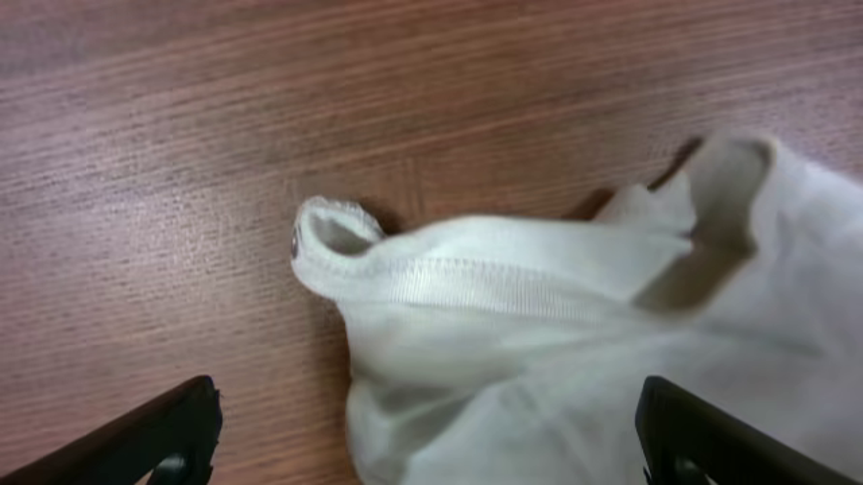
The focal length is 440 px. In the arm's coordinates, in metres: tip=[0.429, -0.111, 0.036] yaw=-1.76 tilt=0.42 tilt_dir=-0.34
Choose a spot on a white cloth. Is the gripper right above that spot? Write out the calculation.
White cloth: at (517, 315)
Where the gripper would land: (420, 344)
Offset right in the image ≈ 0.031 m
Offset up in the image ≈ 0.009 m
Image right, in the arm's axes = (cos(yaw), sin(yaw)) = (cos(-1.76), sin(-1.76)) = (-0.188, -0.982)
Image up, in the arm's axes = (-sin(yaw), cos(yaw)) = (0.982, -0.188)
Move = offset right · image right + offset up · image up = 0.031 · (-0.188, -0.982) + 0.009 · (0.982, -0.188) = (0.003, -0.032) m
Goal = tip + move = (0.429, -0.111) + (0.003, -0.032) = (0.432, -0.143) m
Length of the move = √(0.003² + (-0.032)²) = 0.032 m
Lined up (within 0.02 m)? 0.032 ≥ 0.02, so no
